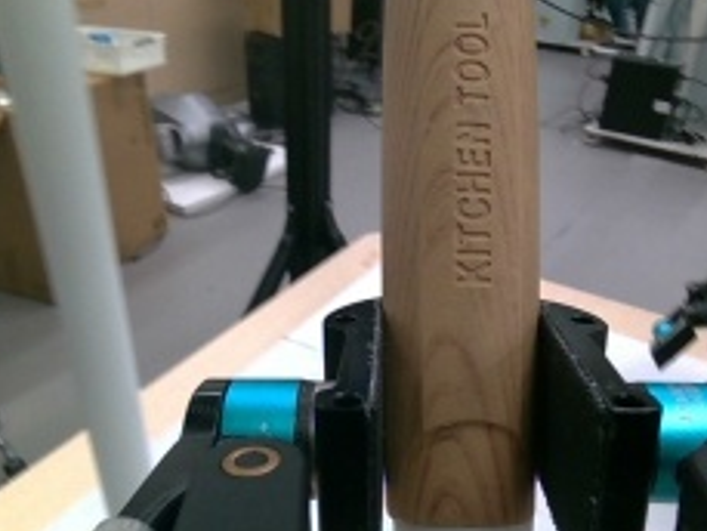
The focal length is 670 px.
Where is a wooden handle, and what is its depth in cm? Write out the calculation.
Pixel: (461, 282)
Opposite edges: (384, 256), (535, 256)
Span in the image = 535 − 384 = 151 px
Real span ≈ 2.2 cm
Distance = focal length × real span / span in the image = 670 × 2.2 / 151 = 9.8 cm
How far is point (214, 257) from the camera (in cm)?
220.1
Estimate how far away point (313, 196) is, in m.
1.604
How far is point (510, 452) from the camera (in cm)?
9.5
